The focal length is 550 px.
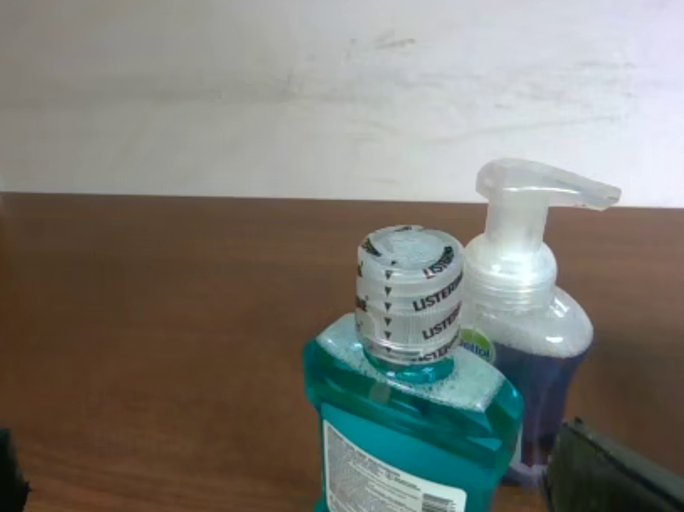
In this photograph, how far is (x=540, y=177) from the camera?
22.6cm

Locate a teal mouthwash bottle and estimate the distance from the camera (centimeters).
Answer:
[412, 445], 17.5 centimeters

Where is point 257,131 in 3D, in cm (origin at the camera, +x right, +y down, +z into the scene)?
(-9.6, -14.0, 60.9)

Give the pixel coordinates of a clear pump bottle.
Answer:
(526, 321)

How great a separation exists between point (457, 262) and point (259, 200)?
0.506m

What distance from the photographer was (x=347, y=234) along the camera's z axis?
55.8 centimetres

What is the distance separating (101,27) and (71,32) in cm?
3.8

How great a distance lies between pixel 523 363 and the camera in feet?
0.826

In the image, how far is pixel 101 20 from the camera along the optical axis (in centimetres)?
56.5

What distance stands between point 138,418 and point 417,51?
1.397 ft

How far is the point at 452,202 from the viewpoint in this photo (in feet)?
2.053

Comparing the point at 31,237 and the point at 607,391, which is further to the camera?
the point at 31,237

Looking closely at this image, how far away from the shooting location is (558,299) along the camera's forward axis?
0.837ft

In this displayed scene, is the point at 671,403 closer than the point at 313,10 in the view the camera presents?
Yes

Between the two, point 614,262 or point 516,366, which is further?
point 614,262

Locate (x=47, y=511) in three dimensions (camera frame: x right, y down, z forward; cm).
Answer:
(-15.6, 13.6, 27.2)

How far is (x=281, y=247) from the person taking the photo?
0.537m

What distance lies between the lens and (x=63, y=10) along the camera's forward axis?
56.5 cm

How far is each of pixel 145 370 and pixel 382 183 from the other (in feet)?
1.150
